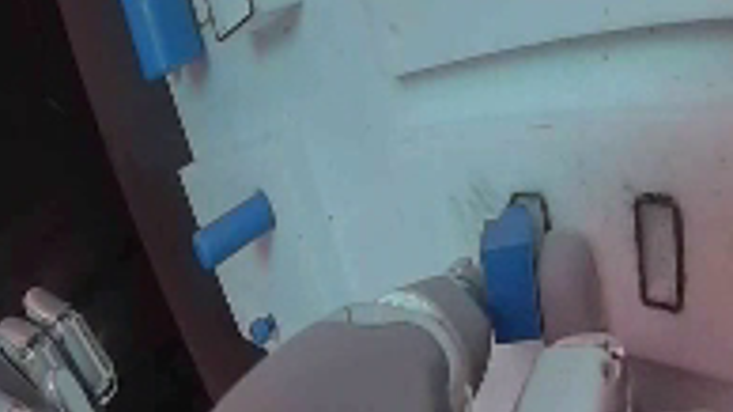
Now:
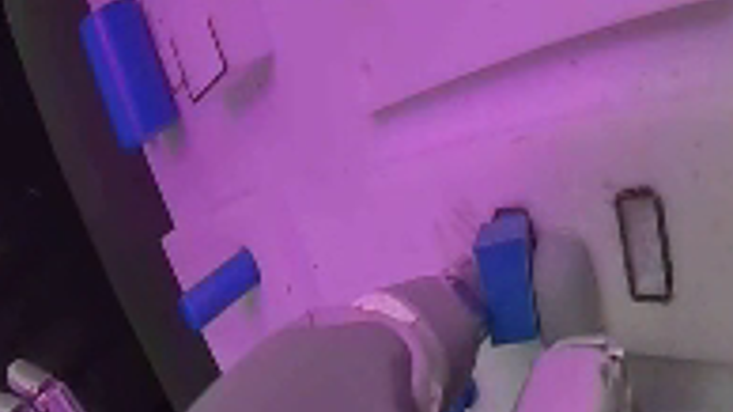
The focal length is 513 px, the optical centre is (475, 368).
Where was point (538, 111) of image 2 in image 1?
[565, 100]
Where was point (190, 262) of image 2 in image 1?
[207, 199]
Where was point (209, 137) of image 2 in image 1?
[233, 78]
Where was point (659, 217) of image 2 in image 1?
[676, 226]
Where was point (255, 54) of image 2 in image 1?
[283, 1]
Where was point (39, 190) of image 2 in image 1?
[61, 106]
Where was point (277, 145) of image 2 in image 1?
[300, 94]
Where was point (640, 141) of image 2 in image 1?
[665, 147]
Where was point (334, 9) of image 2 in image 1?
out of view
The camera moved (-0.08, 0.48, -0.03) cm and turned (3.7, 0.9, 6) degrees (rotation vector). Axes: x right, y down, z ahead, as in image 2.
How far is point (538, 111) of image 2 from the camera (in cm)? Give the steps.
Same point in image 1: (565, 100)
Lens distortion: too large to triangulate
Estimated depth ~ 12.5 cm
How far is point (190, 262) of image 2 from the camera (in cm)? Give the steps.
Same point in image 1: (207, 199)
Lens distortion: too large to triangulate
Estimated depth ~ 28.8 cm
